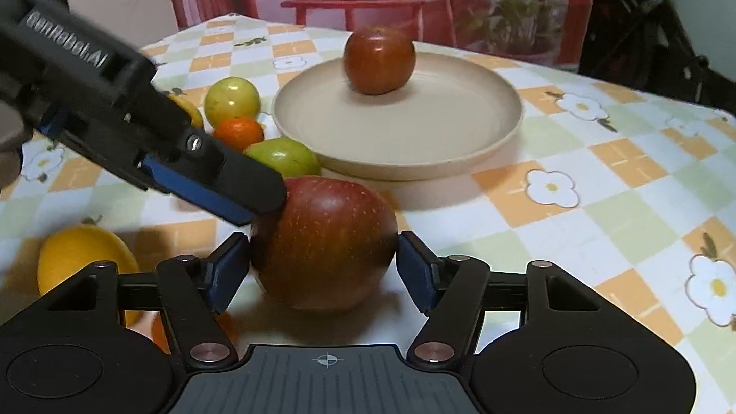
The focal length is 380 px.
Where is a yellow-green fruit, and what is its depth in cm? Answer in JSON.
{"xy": [234, 97], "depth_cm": 28.5}
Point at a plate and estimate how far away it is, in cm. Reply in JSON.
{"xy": [458, 111], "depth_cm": 29.5}
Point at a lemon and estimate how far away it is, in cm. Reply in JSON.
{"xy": [72, 249], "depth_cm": 14.0}
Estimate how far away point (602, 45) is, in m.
0.981
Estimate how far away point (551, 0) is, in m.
0.927
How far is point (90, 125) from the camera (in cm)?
16.0
